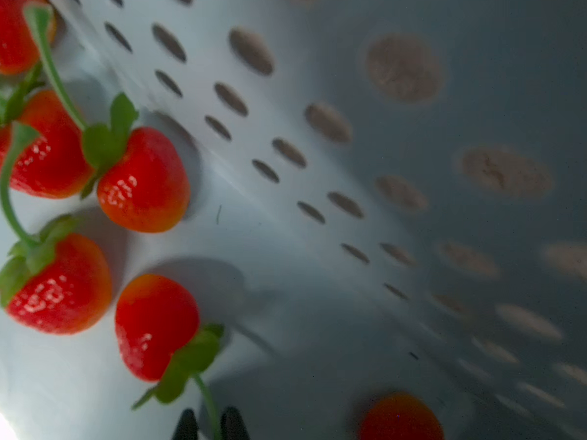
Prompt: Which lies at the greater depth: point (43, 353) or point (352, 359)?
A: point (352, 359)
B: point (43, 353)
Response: A

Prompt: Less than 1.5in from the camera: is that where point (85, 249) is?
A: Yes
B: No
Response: B

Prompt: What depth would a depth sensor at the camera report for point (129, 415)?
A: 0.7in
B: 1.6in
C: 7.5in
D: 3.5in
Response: D

